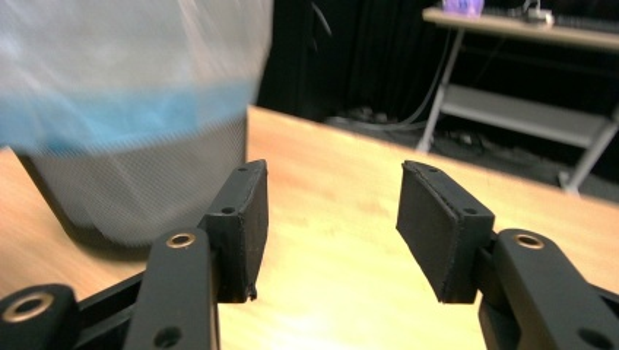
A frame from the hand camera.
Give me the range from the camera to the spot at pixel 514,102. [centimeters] Around 154.3 centimeters.
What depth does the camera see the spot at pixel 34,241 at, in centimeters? Around 30.4 centimeters.
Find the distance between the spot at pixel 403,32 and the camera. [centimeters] Around 182.7 centimeters.
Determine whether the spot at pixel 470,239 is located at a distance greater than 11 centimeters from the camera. No.
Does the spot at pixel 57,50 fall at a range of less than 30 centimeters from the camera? Yes.
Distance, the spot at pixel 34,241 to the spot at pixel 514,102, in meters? Around 1.824 meters.
